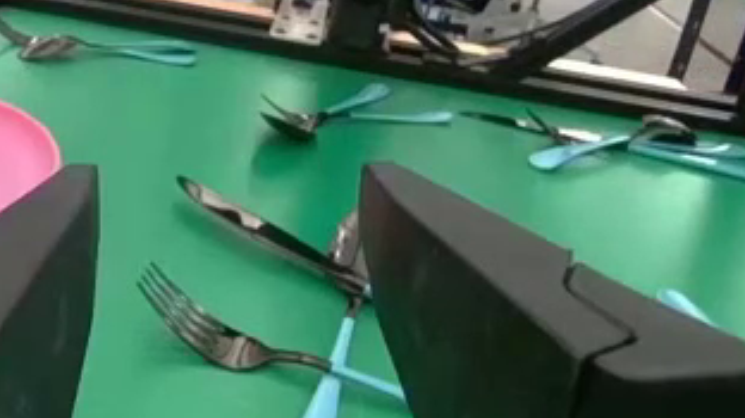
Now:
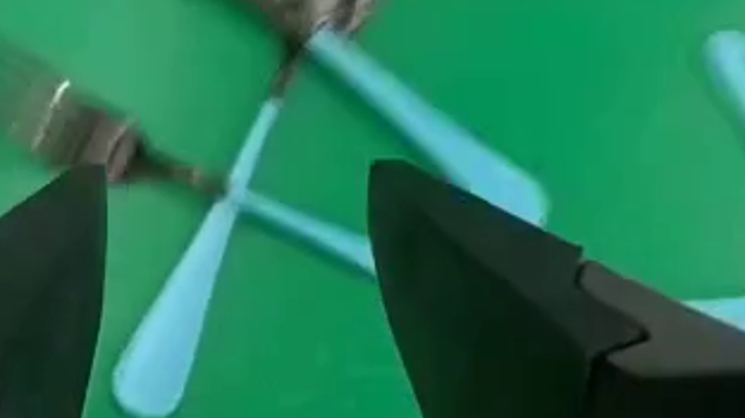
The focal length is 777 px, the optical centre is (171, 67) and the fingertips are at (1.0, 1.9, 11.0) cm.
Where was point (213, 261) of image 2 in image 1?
[331, 410]
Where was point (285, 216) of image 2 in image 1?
[376, 381]
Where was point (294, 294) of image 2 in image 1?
out of view
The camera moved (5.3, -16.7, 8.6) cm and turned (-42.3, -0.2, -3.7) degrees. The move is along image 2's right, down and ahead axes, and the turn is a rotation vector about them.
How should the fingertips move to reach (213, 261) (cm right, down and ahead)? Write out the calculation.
In image 1: (331, 410)
Lens distortion: small
Without the rotation = (331, 410) rotated by (42.3, 0.2, 3.7) degrees = (325, -183)
Disparity in y = -183 − 261 = -444 px
Pixels from centre = -183 − 67 = -250 px
Depth = (focal length × move down − pixels from centre × move ahead) / disparity = (777 × (-16.7) − (-250) × 8.6) / (-444) = (-12975.9 − (-2150)) / (-444) = -10825.9 / (-444) = 24.4 cm
Right of the camera = (x − centre x) × depth / focal length = (213 − 171) × 24.4 / 777 = 1.3 cm
Down from the camera = (y − centre y) × depth / focal length = (261 − 67) × 24.4 / 777 = 6.1 cm
From the fingertips = (right, down, depth) − fingertips = (1.3, 6.1, 24.4) − (1.0, 1.9, 11.0) = (0.3, 4.2, 13.4) cm
If I closed now, would that point be between the fingertips? no
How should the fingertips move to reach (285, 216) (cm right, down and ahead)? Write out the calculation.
In image 1: (376, 381)
Lens distortion: small
Without the rotation = (376, 381) rotated by (42.3, 0.2, 3.7) degrees = (374, -207)
Disparity in y = -207 − 216 = -423 px
Pixels from centre = -207 − 67 = -274 px
Depth = (focal length × move down − pixels from centre × move ahead) / disparity = (777 × (-16.7) − (-274) × 8.6) / (-423) = (-12975.9 − (-2356.4)) / (-423) = -10619.5 / (-423) = 25.1 cm
Right of the camera = (x − centre x) × depth / focal length = (285 − 171) × 25.1 / 777 = 3.7 cm
Down from the camera = (y − centre y) × depth / focal length = (216 − 67) × 25.1 / 777 = 4.8 cm
From the fingertips = (right, down, depth) − fingertips = (3.7, 4.8, 25.1) − (1.0, 1.9, 11.0) = (2.7, 2.9, 14.1) cm
If I closed now, would that point be between the fingertips? no
